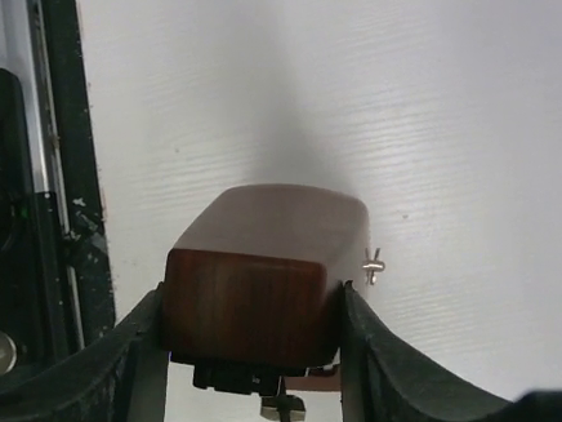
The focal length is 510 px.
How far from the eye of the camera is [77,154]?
34.1 centimetres

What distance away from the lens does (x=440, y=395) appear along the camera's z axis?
0.072 meters

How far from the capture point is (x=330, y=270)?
13.2cm

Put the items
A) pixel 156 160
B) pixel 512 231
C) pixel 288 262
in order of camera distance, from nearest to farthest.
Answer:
1. pixel 288 262
2. pixel 512 231
3. pixel 156 160

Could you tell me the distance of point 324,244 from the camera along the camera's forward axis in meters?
0.146

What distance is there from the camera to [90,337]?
0.331m

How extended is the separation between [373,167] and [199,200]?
11.0 centimetres

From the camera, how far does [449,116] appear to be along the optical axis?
1.006 ft

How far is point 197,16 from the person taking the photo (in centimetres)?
33.4

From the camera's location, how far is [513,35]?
0.307 meters

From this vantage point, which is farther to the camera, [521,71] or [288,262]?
[521,71]

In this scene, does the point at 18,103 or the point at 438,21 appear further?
the point at 18,103

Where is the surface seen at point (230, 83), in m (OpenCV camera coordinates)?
(-0.032, -0.081, 0.326)

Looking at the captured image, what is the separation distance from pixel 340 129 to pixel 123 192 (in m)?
0.145

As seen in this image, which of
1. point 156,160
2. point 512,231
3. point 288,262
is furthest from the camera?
point 156,160

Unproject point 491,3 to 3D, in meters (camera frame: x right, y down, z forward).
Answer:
(0.128, -0.125, 0.310)

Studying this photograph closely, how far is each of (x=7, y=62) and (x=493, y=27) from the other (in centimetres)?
31.7

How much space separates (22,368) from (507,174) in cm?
32.7

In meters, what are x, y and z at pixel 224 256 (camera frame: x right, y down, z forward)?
(-0.014, 0.012, 0.128)

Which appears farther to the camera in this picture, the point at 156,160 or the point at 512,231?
the point at 156,160

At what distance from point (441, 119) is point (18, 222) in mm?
278

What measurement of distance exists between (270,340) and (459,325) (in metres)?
0.204

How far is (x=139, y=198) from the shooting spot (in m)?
0.326
